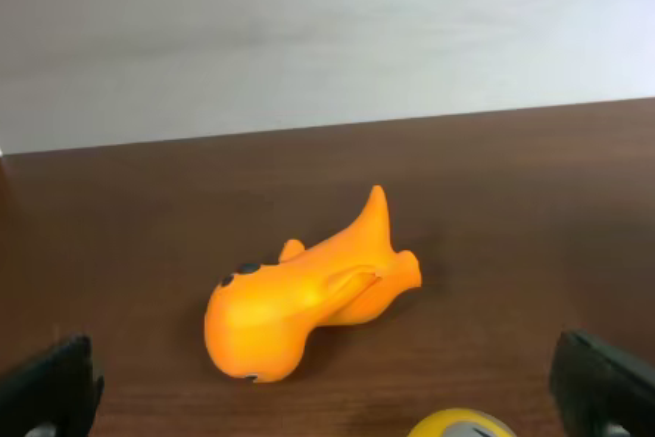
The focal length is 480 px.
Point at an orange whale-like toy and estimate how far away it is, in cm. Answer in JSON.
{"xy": [333, 283], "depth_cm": 28.2}
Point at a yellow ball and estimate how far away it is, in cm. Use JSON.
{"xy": [457, 430], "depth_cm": 19.4}
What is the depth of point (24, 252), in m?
0.462
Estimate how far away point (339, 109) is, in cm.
62.3
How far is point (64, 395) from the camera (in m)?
0.083
